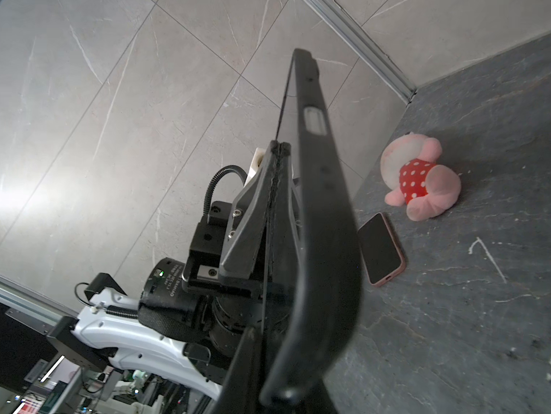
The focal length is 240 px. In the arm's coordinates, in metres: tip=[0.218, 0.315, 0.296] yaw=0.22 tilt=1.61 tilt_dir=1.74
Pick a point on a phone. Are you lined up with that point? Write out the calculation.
Phone: at (384, 257)
Where the gripper would land if it went straight down: below the picture
Gap right in the picture ≈ -0.018 m
Gap up in the picture ≈ 0.305 m
Picture right, in the arm's axes = (cos(yaw), sin(yaw)) = (cos(0.22), sin(0.22)) = (0.976, 0.218)
Picture up, in the arm's axes = (-sin(yaw), cos(yaw)) = (-0.218, 0.976)
Move = gap right · picture right + gap up · picture up = -0.018 · (0.976, 0.218) + 0.305 · (-0.218, 0.976) = (-0.084, 0.294) m
New position = tip + move = (0.218, 0.315) + (-0.084, 0.294) = (0.134, 0.609) m
Distance to move = √((-0.084)² + 0.294²) = 0.306 m
Lined up (within 0.02 m)? 0.306 ≥ 0.02, so no
